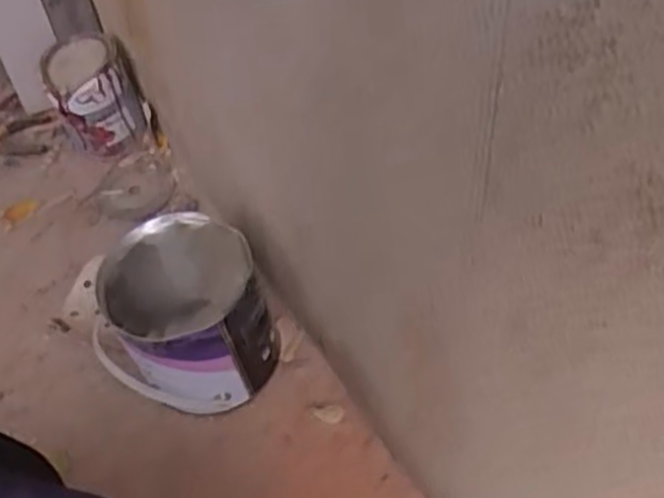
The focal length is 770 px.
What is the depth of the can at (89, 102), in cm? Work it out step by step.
Edge pixels: (70, 36), (121, 155)
Physical size ≈ 17.6 cm
Size in the image = √((121 − 70)² + (155 − 36)²) = 129 px
Depth = focal length × physical size ÷ size in the image = 770 × 17.6 ÷ 129 = 105.1 cm
